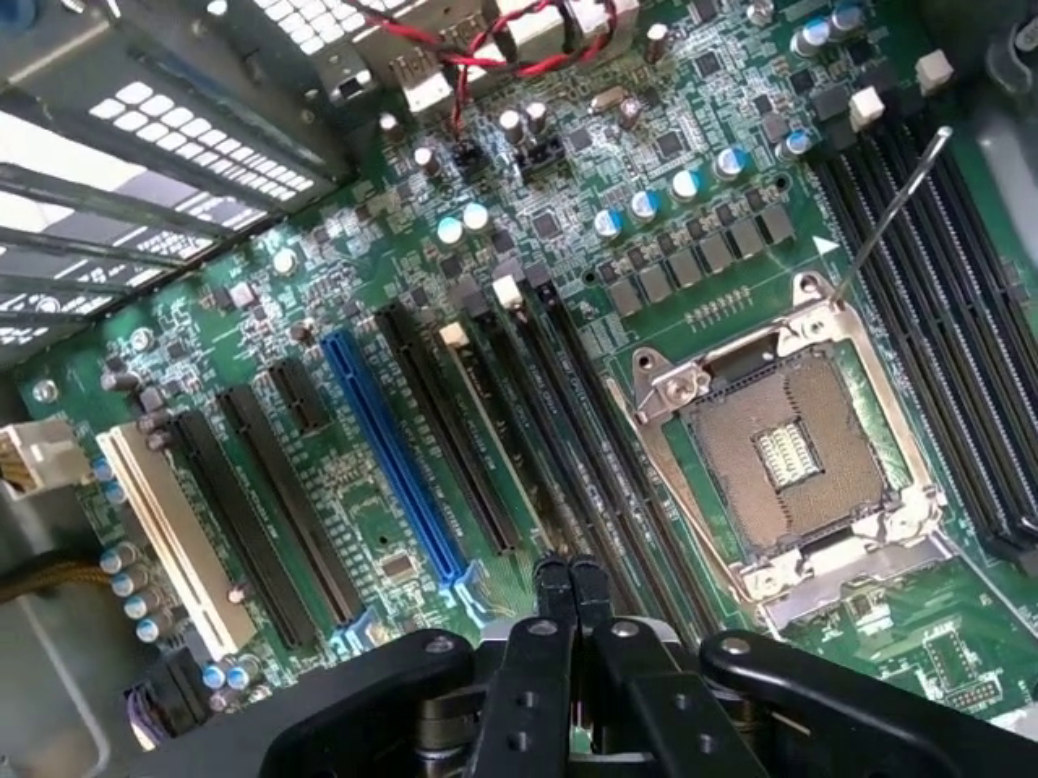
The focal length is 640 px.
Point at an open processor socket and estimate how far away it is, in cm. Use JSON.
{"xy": [785, 454], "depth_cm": 20.7}
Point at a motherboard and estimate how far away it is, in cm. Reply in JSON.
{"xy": [681, 209], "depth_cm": 20.2}
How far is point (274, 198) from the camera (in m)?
0.196
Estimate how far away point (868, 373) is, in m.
0.202
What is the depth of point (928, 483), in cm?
20.4
